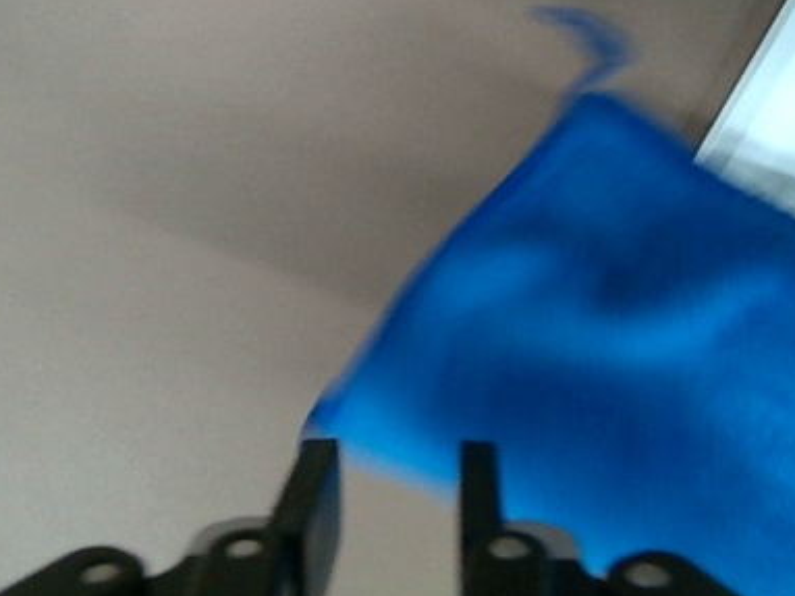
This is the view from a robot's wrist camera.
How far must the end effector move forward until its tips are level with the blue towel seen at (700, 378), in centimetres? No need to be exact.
10
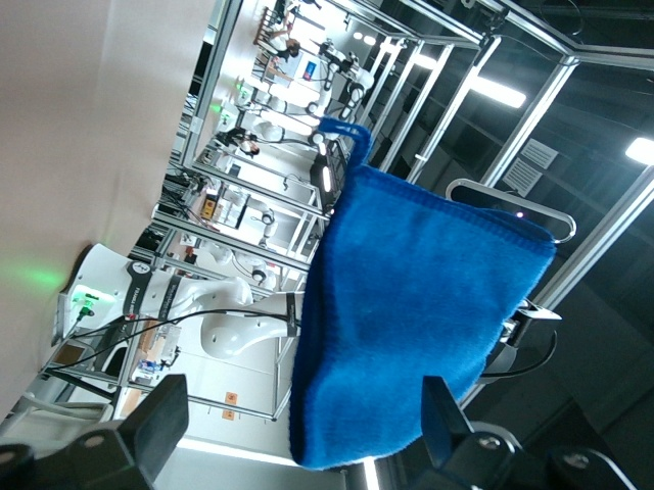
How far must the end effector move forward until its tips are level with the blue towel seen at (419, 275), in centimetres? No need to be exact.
4
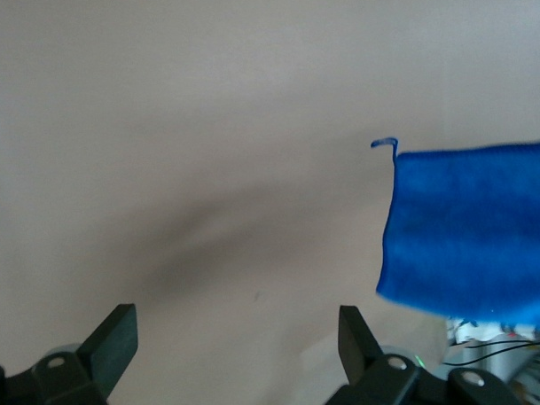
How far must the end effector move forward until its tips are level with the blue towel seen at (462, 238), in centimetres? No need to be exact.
12
